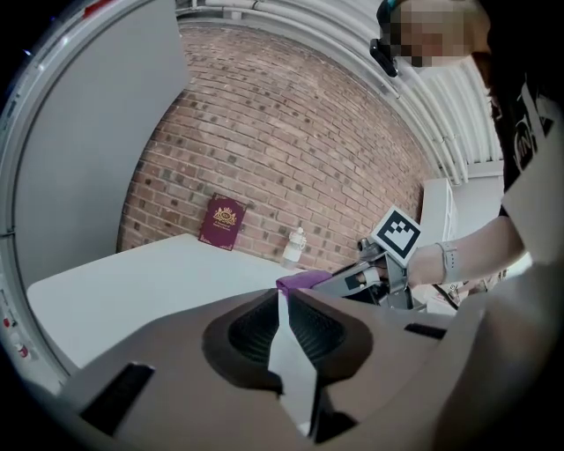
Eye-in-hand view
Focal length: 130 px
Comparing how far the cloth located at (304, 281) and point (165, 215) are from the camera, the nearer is the cloth located at (304, 281).
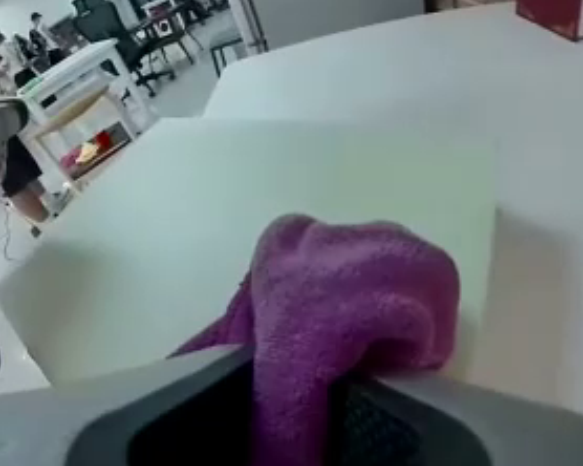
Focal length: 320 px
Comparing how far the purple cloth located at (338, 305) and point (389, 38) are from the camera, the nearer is the purple cloth located at (338, 305).
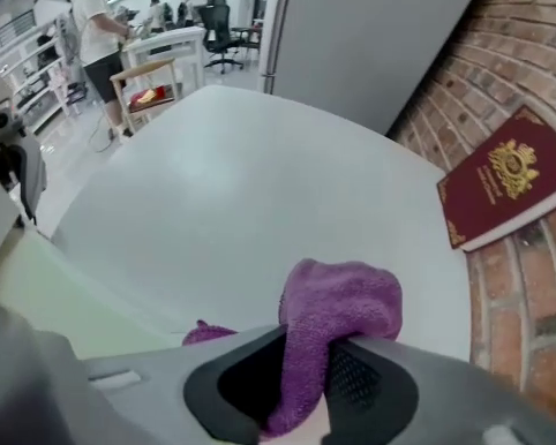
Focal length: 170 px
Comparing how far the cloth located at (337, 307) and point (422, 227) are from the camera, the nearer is the cloth located at (337, 307).
